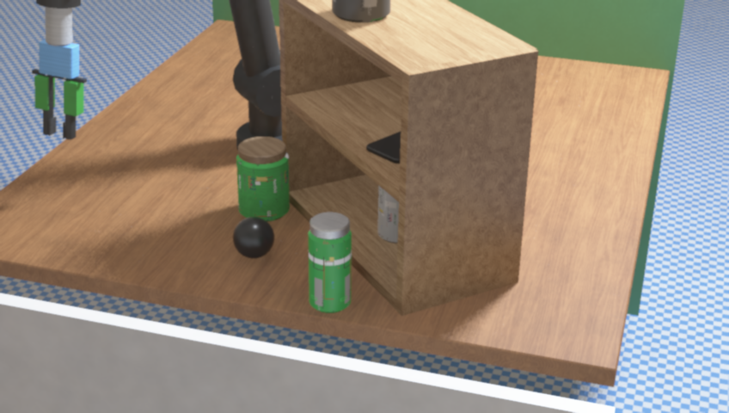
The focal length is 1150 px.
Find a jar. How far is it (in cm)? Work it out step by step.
Pixel: (329, 262)
Endpoints: (329, 212), (329, 312)
Apparent size = 312 - 212 = 100 px
True size ≈ 14.3 cm
Distance = focal length × true size / apparent size = 1150 × 14.3 / 100 = 164.4 cm
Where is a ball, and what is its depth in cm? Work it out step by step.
Pixel: (254, 237)
Endpoints: (253, 217), (253, 258)
Apparent size = 258 - 217 = 41 px
True size ≈ 6.3 cm
Distance = focal length × true size / apparent size = 1150 × 6.3 / 41 = 176.7 cm
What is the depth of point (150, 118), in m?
2.24
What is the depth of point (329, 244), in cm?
158.3
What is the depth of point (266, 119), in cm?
206.7
